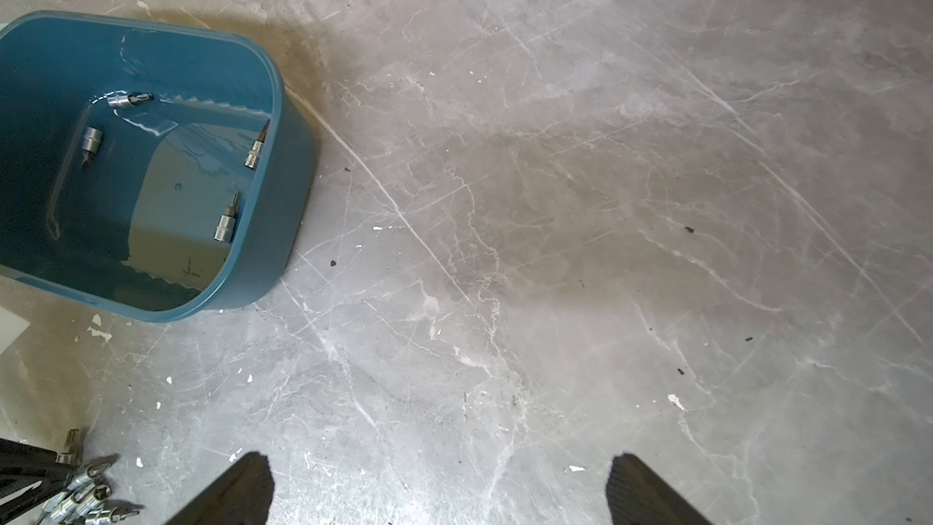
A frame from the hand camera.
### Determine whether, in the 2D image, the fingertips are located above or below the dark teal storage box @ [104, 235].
In the 2D image, the fingertips are below the dark teal storage box @ [104, 235].

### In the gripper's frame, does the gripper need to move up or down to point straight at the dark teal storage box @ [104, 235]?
It's down in the gripper's frame.

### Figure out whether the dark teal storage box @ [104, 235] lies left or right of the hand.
I'd say left.

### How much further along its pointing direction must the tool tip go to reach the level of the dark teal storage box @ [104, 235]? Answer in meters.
It's 0.206 meters.

